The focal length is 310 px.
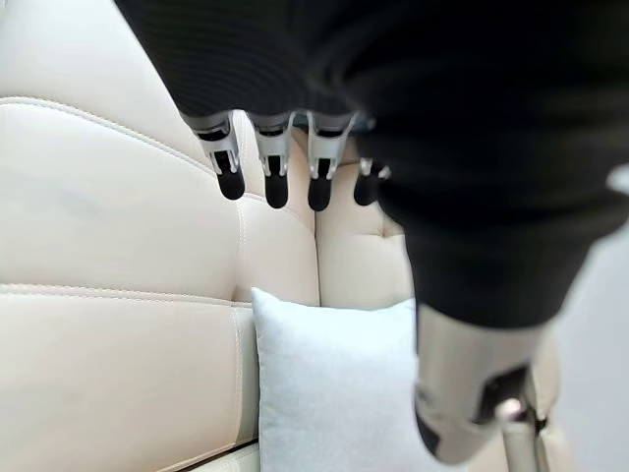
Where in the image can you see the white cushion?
[340,387]

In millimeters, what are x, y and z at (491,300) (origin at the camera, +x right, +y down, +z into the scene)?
(37, 10, 67)

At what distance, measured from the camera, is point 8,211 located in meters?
0.297

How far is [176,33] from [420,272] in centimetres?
7.5

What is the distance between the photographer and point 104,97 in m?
0.375

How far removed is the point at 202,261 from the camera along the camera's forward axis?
0.464 metres

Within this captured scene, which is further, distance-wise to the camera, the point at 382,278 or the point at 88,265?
the point at 382,278

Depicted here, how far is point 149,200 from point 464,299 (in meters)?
0.429

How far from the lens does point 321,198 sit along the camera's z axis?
0.590ft

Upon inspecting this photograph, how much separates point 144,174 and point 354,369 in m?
0.402

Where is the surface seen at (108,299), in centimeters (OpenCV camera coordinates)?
(-24.1, 5.2, 34.9)

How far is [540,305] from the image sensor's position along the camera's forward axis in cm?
6.9

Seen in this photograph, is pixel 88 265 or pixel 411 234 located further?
pixel 88 265

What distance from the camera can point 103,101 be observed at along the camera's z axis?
37.3 centimetres

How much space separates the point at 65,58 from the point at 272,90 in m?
0.436

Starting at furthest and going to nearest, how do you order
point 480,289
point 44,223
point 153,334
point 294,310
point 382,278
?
point 382,278 → point 294,310 → point 153,334 → point 44,223 → point 480,289

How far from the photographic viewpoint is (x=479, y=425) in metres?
0.106

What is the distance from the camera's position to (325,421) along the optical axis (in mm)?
438
